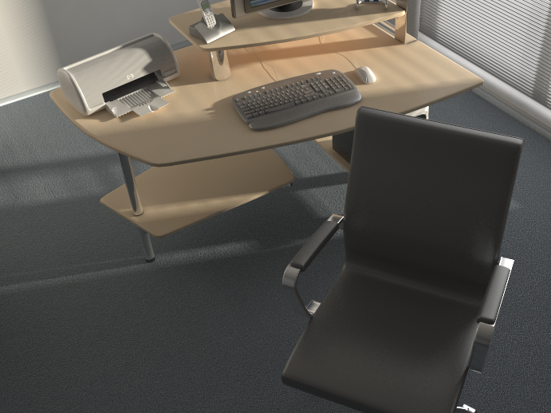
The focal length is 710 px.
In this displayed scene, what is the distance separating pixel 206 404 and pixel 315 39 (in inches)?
62.6

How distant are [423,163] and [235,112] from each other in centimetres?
89

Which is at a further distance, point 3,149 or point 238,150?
point 3,149

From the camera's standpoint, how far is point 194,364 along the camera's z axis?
273cm

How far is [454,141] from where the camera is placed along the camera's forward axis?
1987 mm

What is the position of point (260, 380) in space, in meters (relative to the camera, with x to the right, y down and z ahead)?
(-0.06, 0.65, 2.65)

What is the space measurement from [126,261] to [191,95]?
2.76ft

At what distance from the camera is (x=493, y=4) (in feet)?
12.2

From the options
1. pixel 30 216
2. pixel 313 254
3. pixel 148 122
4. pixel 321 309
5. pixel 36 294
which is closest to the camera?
pixel 313 254

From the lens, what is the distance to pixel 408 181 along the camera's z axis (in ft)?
6.85

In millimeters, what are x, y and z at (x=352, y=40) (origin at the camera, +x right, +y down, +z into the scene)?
(334, -725, 3058)

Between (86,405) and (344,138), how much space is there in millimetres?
1608

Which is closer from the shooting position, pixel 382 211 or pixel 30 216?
pixel 382 211

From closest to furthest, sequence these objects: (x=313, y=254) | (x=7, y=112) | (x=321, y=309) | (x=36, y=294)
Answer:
1. (x=313, y=254)
2. (x=321, y=309)
3. (x=36, y=294)
4. (x=7, y=112)

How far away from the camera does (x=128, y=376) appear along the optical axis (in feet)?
8.88

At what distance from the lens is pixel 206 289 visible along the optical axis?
9.88 feet

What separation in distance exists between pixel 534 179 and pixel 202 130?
67.9 inches

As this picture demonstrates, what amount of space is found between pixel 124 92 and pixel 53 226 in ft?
2.98

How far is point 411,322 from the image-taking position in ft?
7.05

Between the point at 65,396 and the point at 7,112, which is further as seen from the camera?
the point at 7,112

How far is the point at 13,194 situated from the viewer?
3.58 meters

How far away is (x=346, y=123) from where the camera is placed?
8.50ft

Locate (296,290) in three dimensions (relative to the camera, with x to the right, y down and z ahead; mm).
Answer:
(59, 237, 1995)
